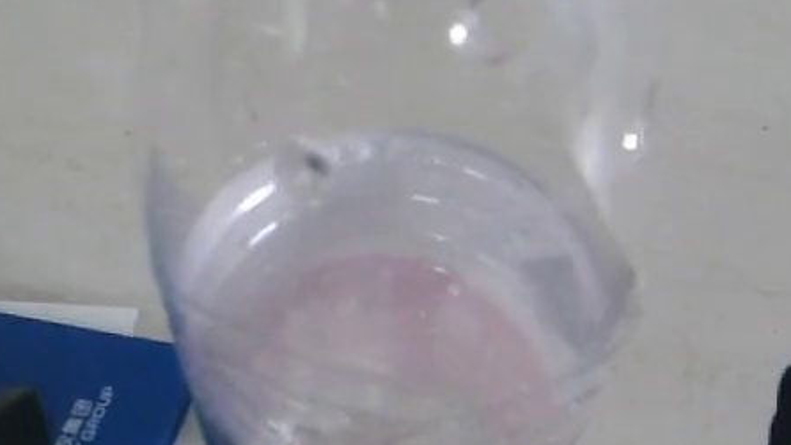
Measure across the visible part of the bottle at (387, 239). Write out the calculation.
Real span ≈ 15.4 cm
Opposite edges: (151, 239), (612, 239)
Apparent span = 612 - 151 = 461 px
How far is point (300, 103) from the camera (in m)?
0.33
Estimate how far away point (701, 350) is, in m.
0.27
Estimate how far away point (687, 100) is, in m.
0.35
